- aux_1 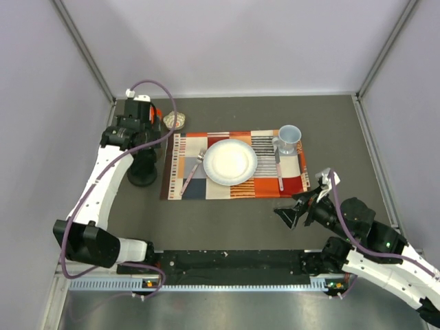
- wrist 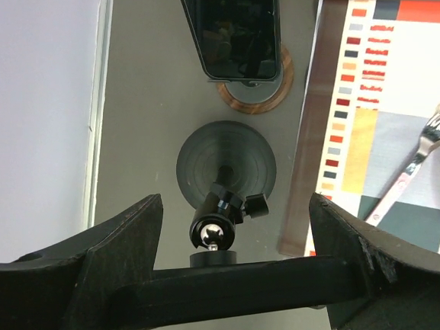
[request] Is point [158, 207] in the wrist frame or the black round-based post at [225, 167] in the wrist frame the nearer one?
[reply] point [158, 207] in the wrist frame
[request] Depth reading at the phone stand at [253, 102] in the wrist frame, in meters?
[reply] 0.352
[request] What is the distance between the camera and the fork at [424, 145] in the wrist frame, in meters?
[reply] 0.310
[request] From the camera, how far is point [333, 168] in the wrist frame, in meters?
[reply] 0.341
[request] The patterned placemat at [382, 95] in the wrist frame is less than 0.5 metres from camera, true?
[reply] Yes
